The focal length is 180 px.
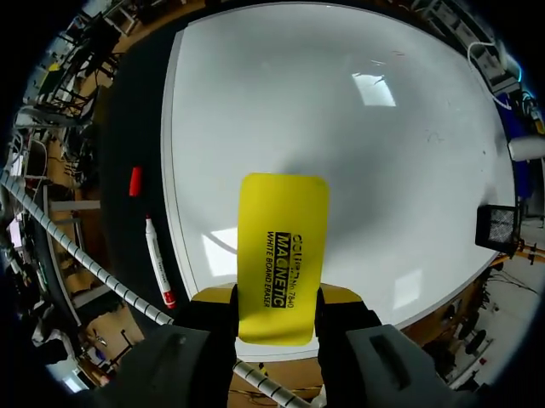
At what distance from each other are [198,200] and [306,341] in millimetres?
164

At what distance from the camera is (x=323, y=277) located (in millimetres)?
178

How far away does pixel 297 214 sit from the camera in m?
0.088

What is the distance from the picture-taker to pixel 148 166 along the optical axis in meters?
0.183

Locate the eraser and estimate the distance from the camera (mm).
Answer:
(281, 256), 87 mm

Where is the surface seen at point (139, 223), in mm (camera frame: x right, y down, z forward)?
(-185, 20, 188)

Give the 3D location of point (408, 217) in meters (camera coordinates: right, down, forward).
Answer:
(0.155, 0.011, 0.171)

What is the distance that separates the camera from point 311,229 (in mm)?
88

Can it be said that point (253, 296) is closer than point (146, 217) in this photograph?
Yes

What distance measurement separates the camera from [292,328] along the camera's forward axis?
0.084 m

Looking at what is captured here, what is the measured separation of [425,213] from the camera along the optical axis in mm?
170

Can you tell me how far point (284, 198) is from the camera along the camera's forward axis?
8.9 centimetres

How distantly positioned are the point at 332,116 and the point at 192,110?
0.163 m

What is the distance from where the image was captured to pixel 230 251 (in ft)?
0.590

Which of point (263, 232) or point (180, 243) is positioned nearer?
point (263, 232)

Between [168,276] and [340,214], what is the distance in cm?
22.3

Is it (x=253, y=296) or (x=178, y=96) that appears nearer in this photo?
(x=253, y=296)

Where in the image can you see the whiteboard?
(341, 127)

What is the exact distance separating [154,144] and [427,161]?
35.5 cm
